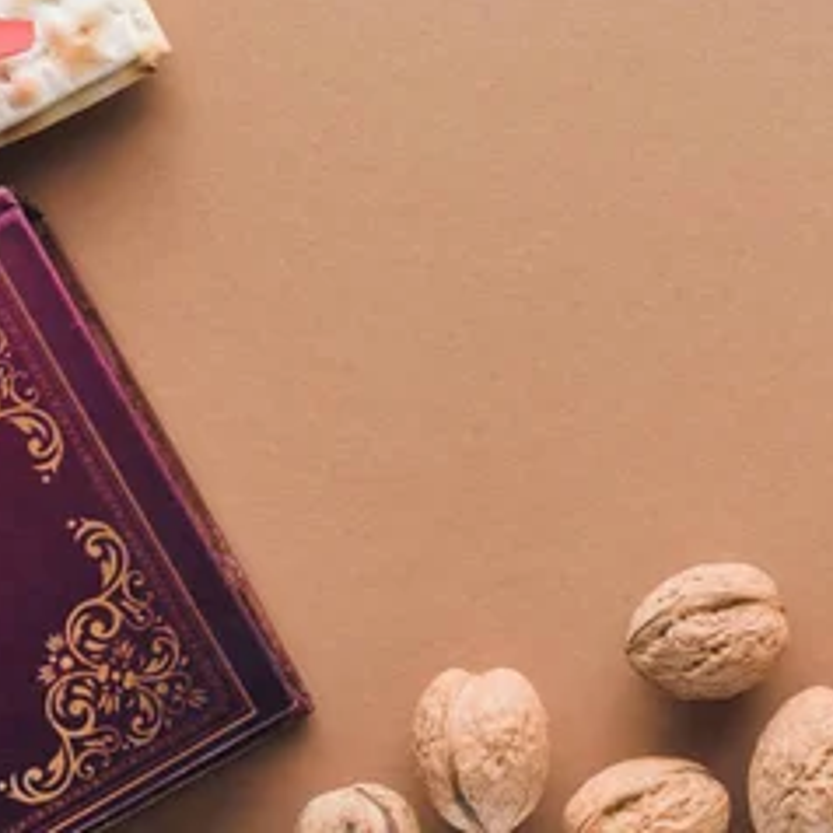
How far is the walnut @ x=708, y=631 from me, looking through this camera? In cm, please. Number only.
78.6
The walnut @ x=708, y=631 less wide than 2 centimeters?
No.
